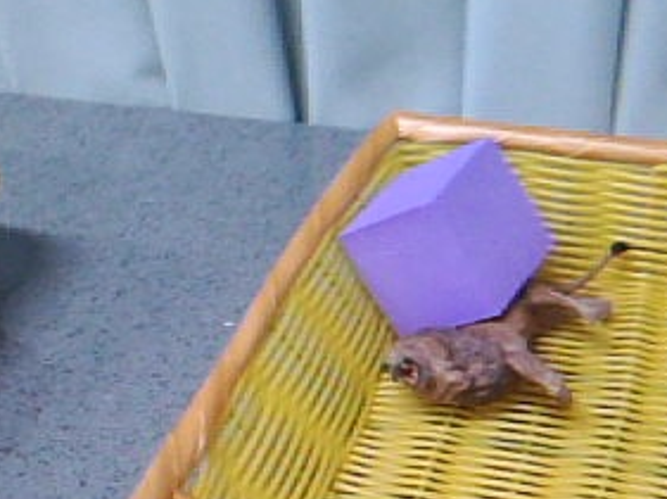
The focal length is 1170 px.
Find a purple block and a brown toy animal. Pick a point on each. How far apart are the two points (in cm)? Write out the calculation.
Purple block: at (452, 236), depth: about 48.5 cm
Brown toy animal: at (468, 364), depth: about 48.4 cm
Gap in the image plane: about 5.4 cm
Depth gap = 48.5 - 48.4 = 0.1 cm
Distance = sqrt(gap in the image plane^2 + depth gap^2) = sqrt(5.4^2 + 0.1^2) = 5.4 cm
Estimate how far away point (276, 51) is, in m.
0.697
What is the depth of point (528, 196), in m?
0.516
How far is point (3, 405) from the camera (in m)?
0.547
